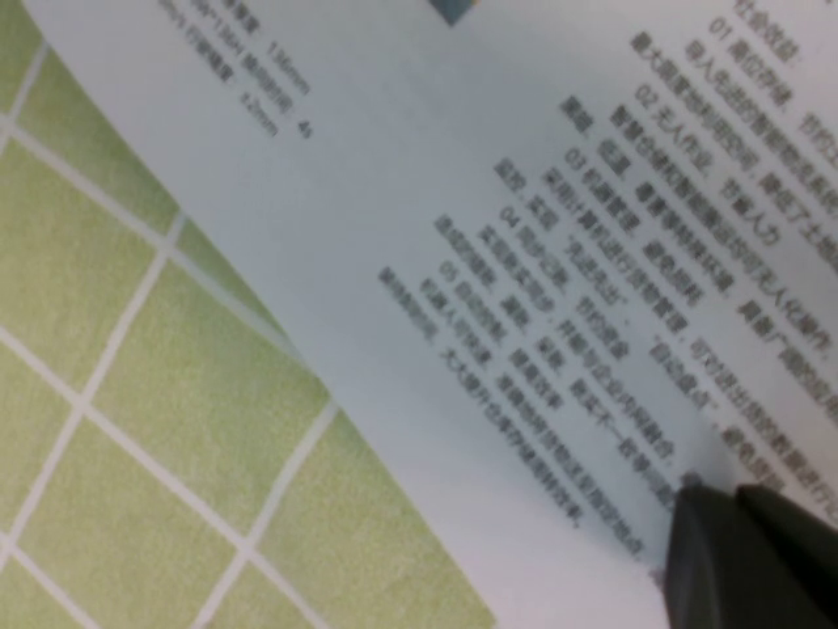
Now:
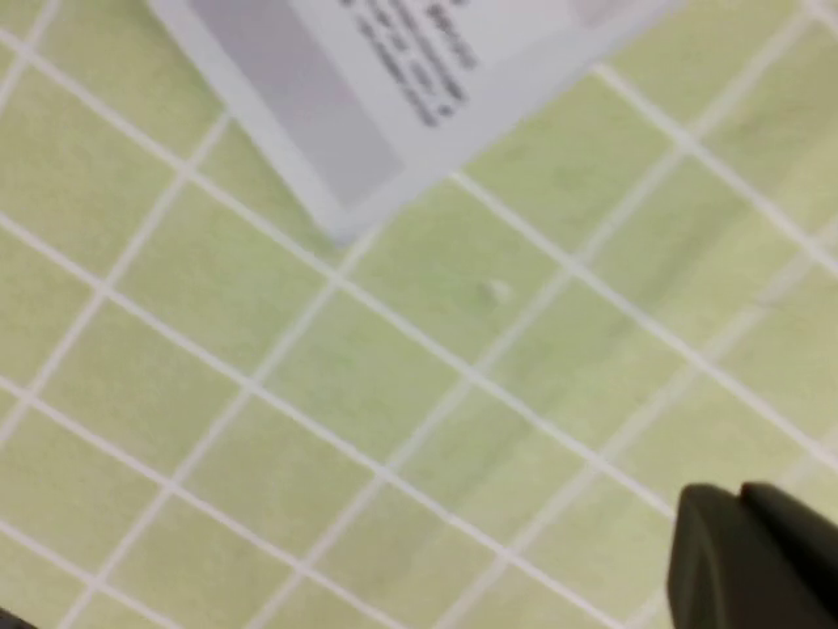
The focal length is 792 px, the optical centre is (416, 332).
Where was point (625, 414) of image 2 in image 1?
out of view
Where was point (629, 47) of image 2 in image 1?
out of view
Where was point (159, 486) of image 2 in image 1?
out of view
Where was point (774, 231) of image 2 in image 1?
out of view
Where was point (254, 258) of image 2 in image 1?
out of view
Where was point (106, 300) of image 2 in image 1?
out of view
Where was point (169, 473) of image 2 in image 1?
out of view
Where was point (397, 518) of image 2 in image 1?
out of view
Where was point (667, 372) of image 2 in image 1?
out of view
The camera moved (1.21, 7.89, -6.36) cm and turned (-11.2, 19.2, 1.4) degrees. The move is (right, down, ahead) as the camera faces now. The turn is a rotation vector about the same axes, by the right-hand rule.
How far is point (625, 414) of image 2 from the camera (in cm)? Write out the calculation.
Same point in image 1: out of view, so can't triangulate
Depth by eye ~ 23.2 cm
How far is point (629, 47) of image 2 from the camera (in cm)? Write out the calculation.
Same point in image 1: out of view, so can't triangulate
Depth by eye ~ 19.7 cm
